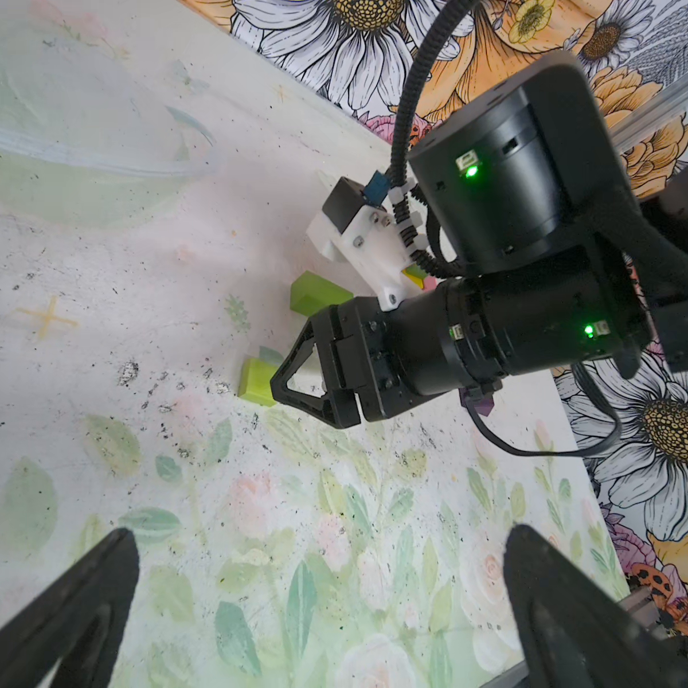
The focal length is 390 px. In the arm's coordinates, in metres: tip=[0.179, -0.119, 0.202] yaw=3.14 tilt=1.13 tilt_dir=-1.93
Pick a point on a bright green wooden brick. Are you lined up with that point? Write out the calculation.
Bright green wooden brick: pixel (255, 390)
Spot straight below the gripper: (122, 574)
Error right in the picture ≈ 0.066 m
Error up in the picture ≈ 0.119 m
Picture right, in the arm's axes = (cos(yaw), sin(yaw)) = (cos(3.14), sin(3.14)) = (-1.000, 0.002)
Picture up, in the arm's axes = (-sin(yaw), cos(yaw)) = (-0.002, -1.000)
Move = error right × picture right + error up × picture up = 0.066 × (-1.000, 0.002) + 0.119 × (-0.002, -1.000) = (-0.066, -0.119) m
Target = tip + move = (0.179, -0.119) + (-0.066, -0.119) = (0.113, -0.238) m
Length of the move = √((-0.066)² + (-0.119)²) = 0.136 m
Lined up (within 0.02 m)? 0.136 ≥ 0.02, so no
